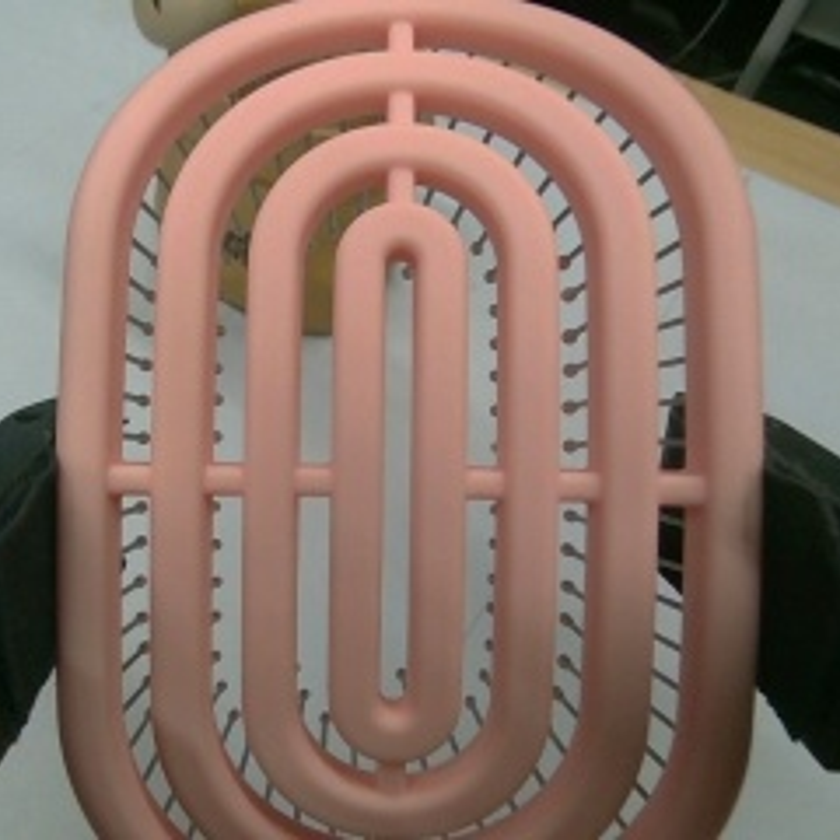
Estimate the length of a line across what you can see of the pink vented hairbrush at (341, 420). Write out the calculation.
Actual size ≈ 6.8 cm
Edges: (61, 420), (761, 420)
Size in pixels = 761 − 61 = 700 px
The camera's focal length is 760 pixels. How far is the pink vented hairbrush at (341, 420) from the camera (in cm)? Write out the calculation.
Distance = focal length × actual size ÷ size in pixels = 760 × 6.8 ÷ 700 = 7.4 cm
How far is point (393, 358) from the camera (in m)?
0.25
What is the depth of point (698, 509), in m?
0.07
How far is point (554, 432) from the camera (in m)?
0.07
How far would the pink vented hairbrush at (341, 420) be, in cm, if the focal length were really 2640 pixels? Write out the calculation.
Distance = focal length × actual size ÷ size in pixels = 2640 × 6.8 ÷ 700 = 25.6 cm
